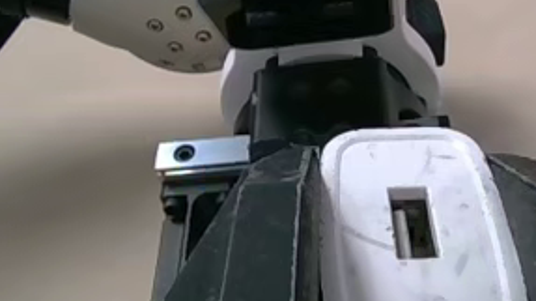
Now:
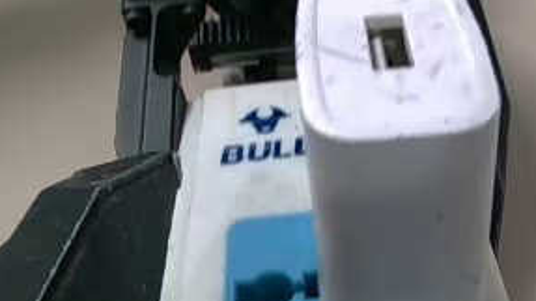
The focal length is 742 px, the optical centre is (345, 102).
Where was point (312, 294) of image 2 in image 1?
out of view
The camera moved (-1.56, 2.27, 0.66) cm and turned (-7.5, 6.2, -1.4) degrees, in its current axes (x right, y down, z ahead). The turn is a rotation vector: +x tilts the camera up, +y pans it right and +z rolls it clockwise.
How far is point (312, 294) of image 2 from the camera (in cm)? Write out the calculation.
In image 1: out of view, so can't triangulate
Depth by eye ≈ 12.9 cm
